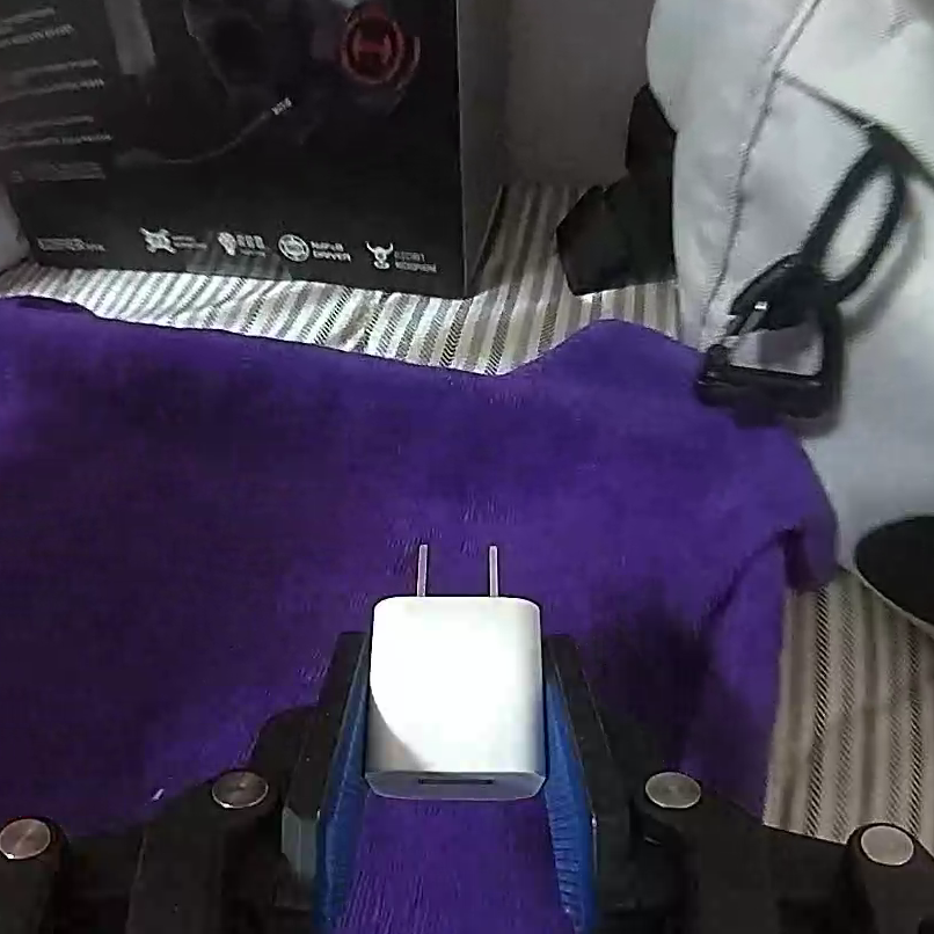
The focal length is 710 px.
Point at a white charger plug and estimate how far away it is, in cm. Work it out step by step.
Location: (457, 665)
Edge pixels: (370, 670), (541, 675)
Span in pixels = sqrt((541 - 370)^2 + (675 - 670)^2) = 171 px
True span ≈ 2.6 cm
Distance = focal length * true span / span in pixels = 710 * 2.6 / 171 = 10.8 cm
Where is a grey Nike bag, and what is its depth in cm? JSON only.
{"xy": [849, 85], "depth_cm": 10.6}
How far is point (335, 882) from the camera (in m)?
0.068
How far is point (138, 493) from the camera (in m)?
0.207
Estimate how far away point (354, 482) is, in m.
0.201
